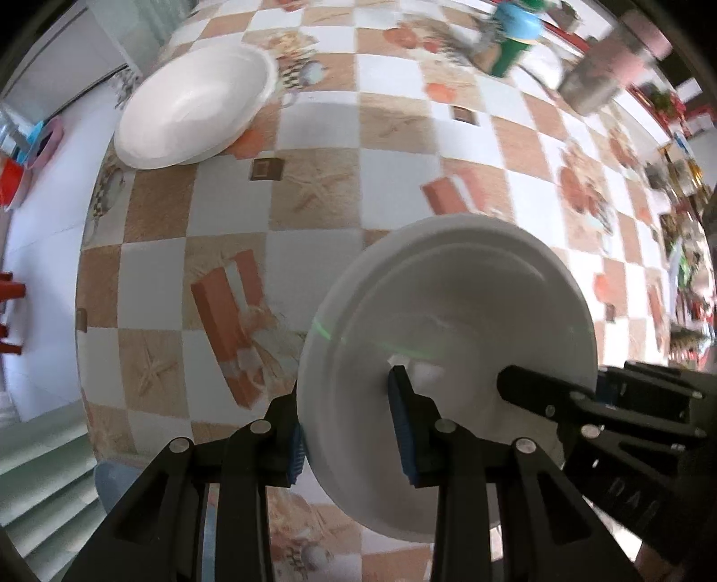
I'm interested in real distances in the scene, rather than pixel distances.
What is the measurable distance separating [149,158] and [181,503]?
26.1 cm

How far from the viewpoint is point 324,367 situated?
0.096m

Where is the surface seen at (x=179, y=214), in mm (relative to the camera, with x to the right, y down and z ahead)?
(-140, -71, 186)

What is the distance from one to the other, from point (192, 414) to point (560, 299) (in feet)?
0.841

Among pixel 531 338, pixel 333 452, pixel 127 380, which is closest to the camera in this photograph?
pixel 333 452

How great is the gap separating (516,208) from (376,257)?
0.613ft

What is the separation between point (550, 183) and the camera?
212 millimetres

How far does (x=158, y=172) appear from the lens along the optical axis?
0.185m

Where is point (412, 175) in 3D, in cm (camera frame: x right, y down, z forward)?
(4.8, -10.1, 20.1)

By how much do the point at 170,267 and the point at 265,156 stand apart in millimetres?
117

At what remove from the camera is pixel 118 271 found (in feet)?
0.581

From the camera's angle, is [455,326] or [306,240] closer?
[455,326]

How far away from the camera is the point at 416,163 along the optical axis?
20.2 centimetres

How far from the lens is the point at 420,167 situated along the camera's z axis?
0.663 feet

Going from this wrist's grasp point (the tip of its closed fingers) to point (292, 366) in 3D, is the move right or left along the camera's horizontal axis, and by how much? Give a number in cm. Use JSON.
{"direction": "left", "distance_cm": 4.2}

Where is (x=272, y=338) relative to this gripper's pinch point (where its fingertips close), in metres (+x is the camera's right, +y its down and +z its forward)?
(-0.055, -0.009, 0.057)

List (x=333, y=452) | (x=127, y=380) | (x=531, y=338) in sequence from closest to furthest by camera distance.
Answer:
(x=333, y=452), (x=531, y=338), (x=127, y=380)

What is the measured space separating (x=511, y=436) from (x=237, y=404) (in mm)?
184

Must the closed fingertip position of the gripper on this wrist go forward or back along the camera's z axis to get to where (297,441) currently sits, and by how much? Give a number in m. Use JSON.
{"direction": "back", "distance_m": 0.048}

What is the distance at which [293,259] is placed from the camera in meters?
0.191

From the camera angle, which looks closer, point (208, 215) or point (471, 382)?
point (471, 382)

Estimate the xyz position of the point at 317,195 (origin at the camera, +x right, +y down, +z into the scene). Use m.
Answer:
(-0.026, -0.079, 0.195)

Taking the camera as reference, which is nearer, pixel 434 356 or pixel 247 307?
pixel 434 356

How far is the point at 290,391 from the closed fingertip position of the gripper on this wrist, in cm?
7.6

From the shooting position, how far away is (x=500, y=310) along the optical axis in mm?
132

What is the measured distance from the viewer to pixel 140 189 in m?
0.182

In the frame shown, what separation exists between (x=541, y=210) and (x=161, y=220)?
340 mm
